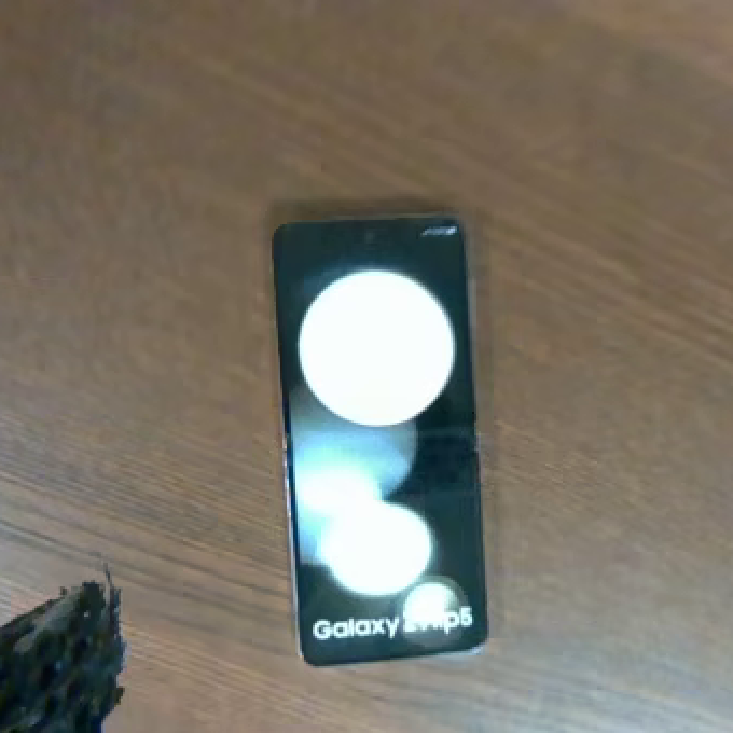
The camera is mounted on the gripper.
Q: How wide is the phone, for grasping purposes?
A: 7.3 centimeters.
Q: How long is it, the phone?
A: 16.8 centimeters.
